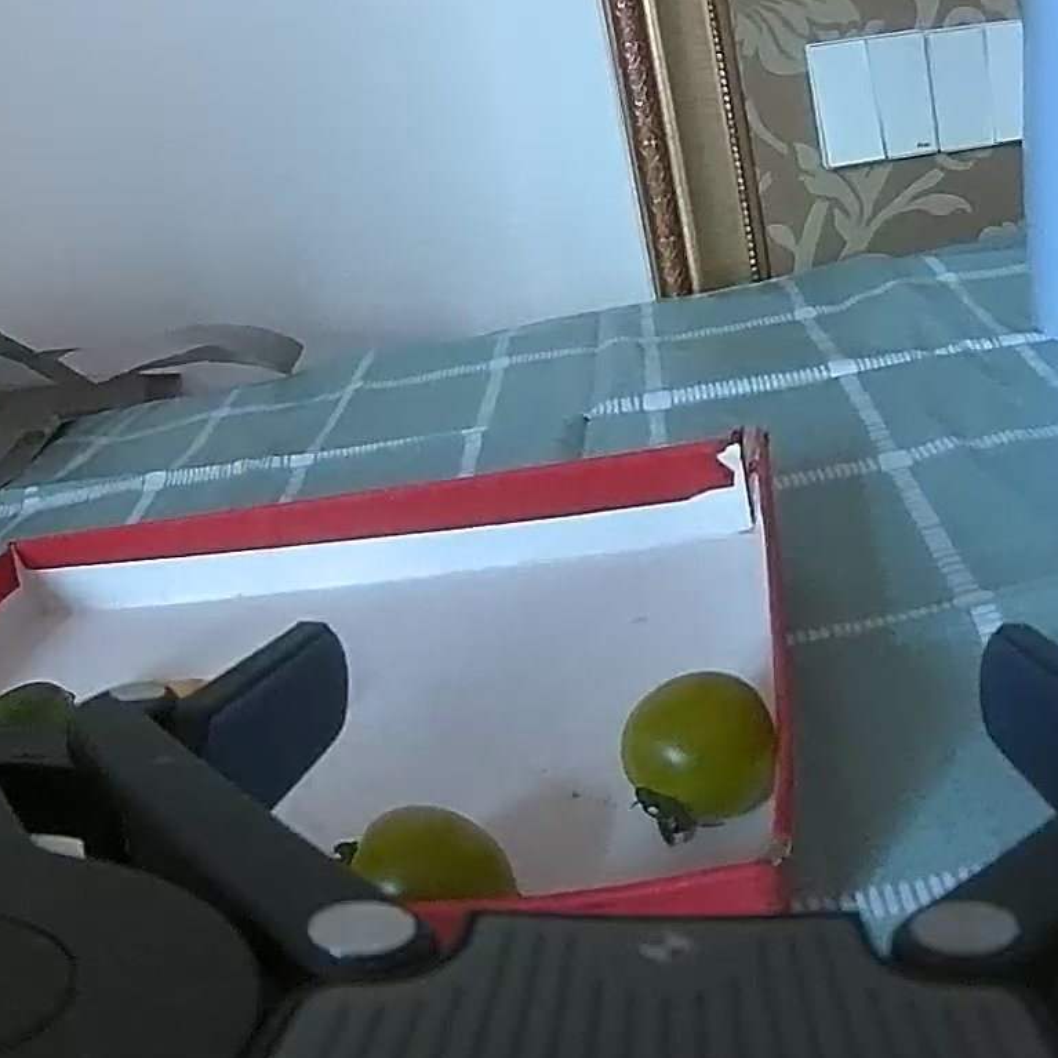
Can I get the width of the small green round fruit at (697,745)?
3 centimetres
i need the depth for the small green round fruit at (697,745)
Looks like 22 centimetres.
